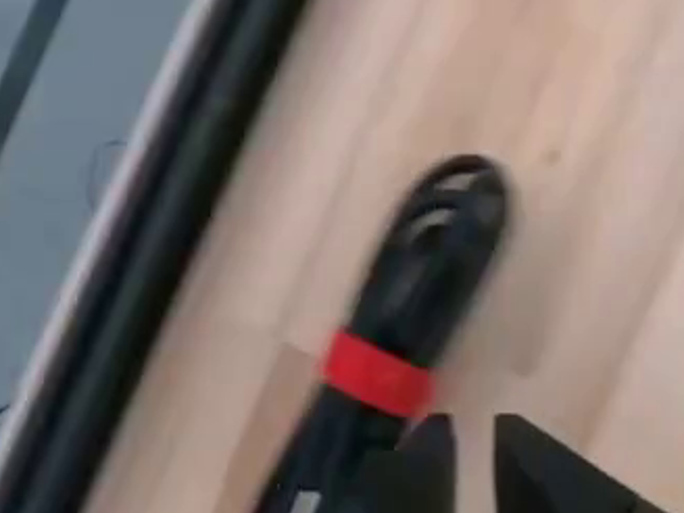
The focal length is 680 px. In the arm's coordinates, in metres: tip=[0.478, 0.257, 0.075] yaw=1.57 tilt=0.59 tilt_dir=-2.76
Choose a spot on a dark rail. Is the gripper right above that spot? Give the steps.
Dark rail: at (140, 305)
Where the gripper would land: (522, 454)
Gap right in the image ≈ -0.105 m
Gap up in the image ≈ 0.042 m
Image right, in the arm's axes = (cos(yaw), sin(yaw)) = (cos(1.57), sin(1.57)) = (0.001, 1.000)
Image up, in the arm's axes = (-sin(yaw), cos(yaw)) = (-1.000, 0.001)
Move = gap right × image right + gap up × image up = -0.105 × (0.001, 1.000) + 0.042 × (-1.000, 0.001) = (-0.042, -0.105) m
Target = tip + move = (0.478, 0.257) + (-0.042, -0.105) = (0.436, 0.152) m
Distance to move = √((-0.042)² + (-0.105)²) = 0.113 m
Lined up (within 0.02 m)? 0.113 ≥ 0.02, so no
